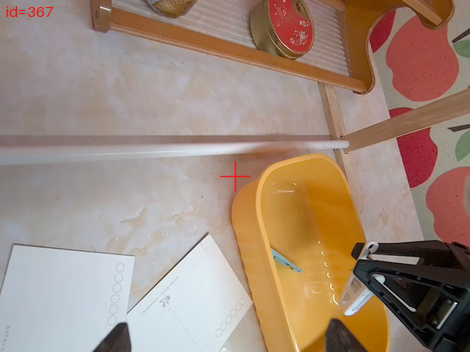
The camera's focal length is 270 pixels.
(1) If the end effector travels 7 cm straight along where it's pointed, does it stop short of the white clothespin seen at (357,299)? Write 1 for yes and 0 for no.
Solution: 1
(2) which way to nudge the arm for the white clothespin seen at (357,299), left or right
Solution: Right.
